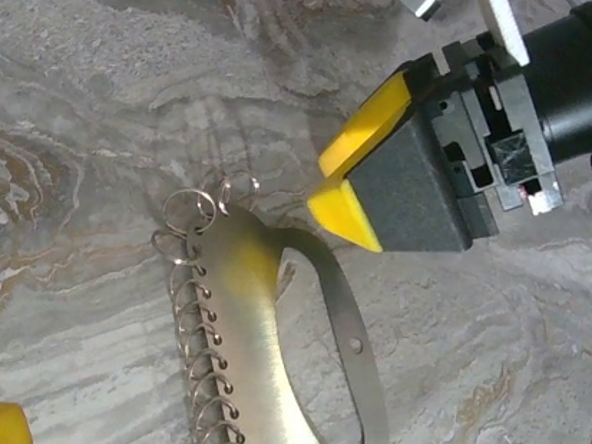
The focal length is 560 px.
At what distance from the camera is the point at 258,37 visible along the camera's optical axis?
31.7 cm

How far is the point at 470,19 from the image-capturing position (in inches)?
17.40

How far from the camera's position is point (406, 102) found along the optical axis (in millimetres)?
253

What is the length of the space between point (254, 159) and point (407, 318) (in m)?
0.114

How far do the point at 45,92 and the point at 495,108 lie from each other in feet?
0.603

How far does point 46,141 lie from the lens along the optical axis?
232mm

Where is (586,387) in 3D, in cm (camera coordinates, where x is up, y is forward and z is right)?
(-10.2, 34.0, 17.8)

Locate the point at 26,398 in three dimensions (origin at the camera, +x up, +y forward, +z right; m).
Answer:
(-0.061, 0.193, -0.093)

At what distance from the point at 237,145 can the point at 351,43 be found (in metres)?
0.124

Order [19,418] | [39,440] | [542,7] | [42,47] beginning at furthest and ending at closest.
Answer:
[542,7] → [42,47] → [39,440] → [19,418]

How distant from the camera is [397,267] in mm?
302

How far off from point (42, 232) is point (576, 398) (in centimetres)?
30.7

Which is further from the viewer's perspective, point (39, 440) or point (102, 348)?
point (102, 348)

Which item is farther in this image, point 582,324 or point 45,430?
point 582,324

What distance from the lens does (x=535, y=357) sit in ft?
1.075

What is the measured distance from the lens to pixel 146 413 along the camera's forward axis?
21.1 centimetres

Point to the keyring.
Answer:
[281,368]

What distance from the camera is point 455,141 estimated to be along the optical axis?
0.676 ft
